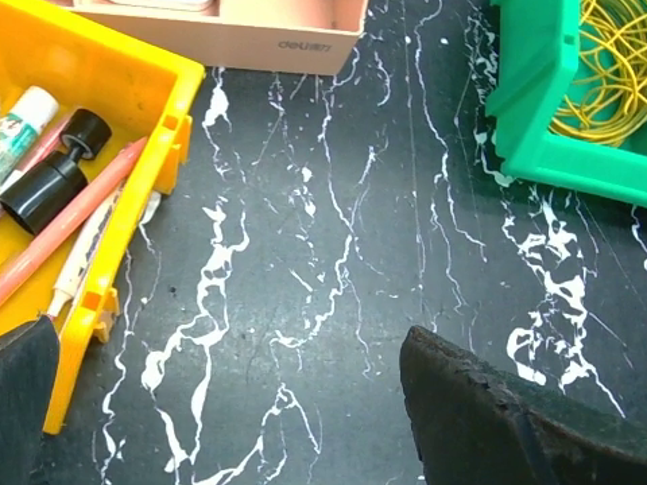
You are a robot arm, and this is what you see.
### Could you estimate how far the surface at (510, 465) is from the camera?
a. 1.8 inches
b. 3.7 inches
b.

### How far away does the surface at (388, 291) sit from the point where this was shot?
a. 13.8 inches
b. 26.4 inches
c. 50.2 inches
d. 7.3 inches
a.

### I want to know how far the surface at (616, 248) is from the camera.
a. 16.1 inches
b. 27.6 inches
a.

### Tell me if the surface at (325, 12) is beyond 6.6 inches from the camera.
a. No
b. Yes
b.

